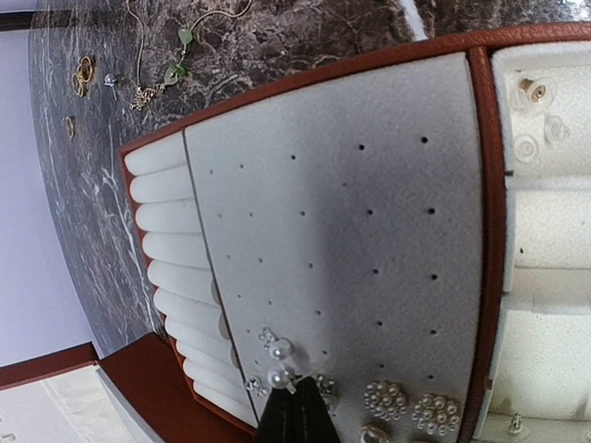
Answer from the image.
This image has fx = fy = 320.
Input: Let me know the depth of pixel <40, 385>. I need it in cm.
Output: 18.7 centimeters
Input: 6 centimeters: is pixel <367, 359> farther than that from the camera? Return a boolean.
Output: True
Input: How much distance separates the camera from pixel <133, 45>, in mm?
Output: 151 millimeters
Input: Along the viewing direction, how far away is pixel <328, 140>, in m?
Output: 0.070 meters
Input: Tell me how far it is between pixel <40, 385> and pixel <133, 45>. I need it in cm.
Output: 27.3 centimeters
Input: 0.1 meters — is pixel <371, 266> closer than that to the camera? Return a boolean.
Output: True
